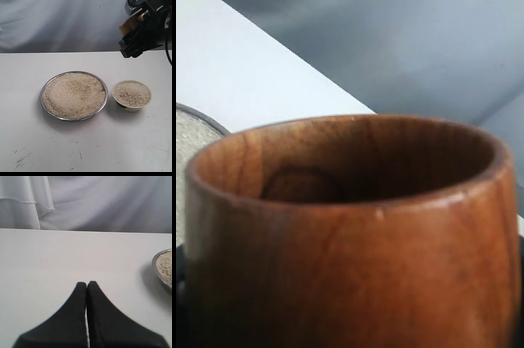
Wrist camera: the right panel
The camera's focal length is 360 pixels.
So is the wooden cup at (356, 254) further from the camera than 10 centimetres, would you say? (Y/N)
N
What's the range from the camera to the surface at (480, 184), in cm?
About 6.9 centimetres
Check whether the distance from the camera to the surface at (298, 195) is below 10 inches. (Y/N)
Y
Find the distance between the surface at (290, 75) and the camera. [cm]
About 49.8 centimetres
